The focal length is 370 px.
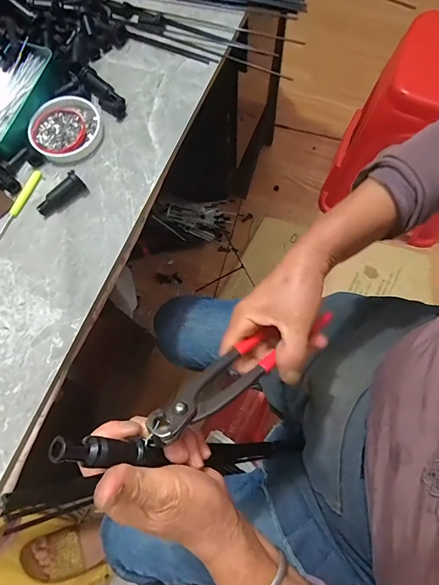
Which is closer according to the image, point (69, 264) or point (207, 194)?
point (69, 264)

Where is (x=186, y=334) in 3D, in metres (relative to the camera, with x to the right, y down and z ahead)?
(-0.055, 0.068, 0.607)

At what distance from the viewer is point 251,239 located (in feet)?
4.15

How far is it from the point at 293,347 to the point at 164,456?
0.13 m

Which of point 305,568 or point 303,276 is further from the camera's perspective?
point 305,568

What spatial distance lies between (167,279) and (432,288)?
90.8 centimetres

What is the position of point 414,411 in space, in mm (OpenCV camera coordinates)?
(148, 90, 280)

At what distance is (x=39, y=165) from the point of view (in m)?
0.47

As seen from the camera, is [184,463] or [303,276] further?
[303,276]

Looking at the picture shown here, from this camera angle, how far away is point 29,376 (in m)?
0.39

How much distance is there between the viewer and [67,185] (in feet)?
1.43

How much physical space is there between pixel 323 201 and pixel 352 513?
117.6 centimetres

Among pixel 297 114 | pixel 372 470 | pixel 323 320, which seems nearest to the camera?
pixel 372 470

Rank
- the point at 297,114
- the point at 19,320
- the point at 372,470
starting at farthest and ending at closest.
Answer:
the point at 297,114 > the point at 19,320 > the point at 372,470

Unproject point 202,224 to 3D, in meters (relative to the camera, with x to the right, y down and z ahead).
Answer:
(-0.060, -0.239, 1.288)

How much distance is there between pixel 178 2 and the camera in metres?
0.56

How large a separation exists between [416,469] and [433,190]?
0.23 m

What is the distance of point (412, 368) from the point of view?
294 millimetres

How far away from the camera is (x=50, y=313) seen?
408 mm

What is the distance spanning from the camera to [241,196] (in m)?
1.37

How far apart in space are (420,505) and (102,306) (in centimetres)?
34.8

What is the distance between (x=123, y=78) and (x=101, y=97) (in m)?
0.05

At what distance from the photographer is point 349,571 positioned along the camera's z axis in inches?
16.93
